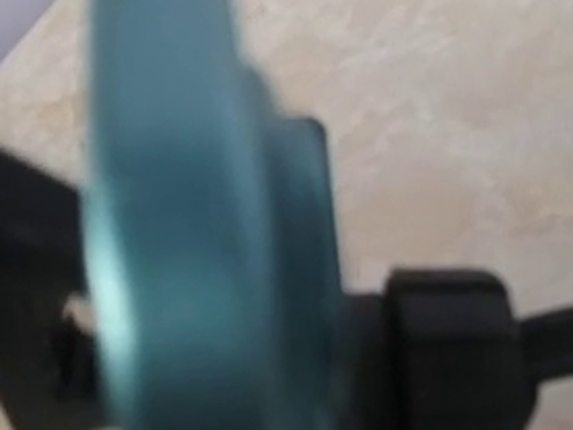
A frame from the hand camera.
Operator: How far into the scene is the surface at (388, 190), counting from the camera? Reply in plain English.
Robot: Approximately 400 mm.
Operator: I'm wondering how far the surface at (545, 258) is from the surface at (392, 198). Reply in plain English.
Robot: Straight line: 70 mm.
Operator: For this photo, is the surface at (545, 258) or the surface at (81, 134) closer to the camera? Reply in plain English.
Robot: The surface at (545, 258) is closest.
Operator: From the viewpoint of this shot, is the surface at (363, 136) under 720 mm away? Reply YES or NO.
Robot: YES
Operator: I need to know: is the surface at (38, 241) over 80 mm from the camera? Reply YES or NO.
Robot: YES
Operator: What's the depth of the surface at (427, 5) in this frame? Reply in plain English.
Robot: Roughly 447 mm from the viewpoint.
